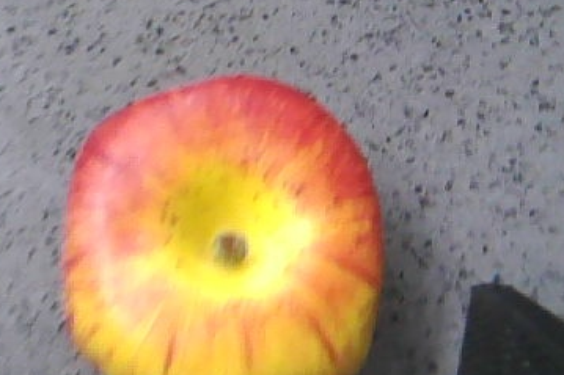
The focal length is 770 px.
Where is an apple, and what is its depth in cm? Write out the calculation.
Location: (225, 234)
Edges: (65, 280), (380, 214)
Size in the image = √((380 − 65)² + (280 − 214)²) = 322 px
Actual size ≈ 6.2 cm
Depth = focal length × actual size ÷ size in the image = 770 × 6.2 ÷ 322 = 14.8 cm
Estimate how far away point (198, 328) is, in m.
0.141
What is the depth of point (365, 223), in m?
0.148
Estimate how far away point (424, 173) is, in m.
0.217
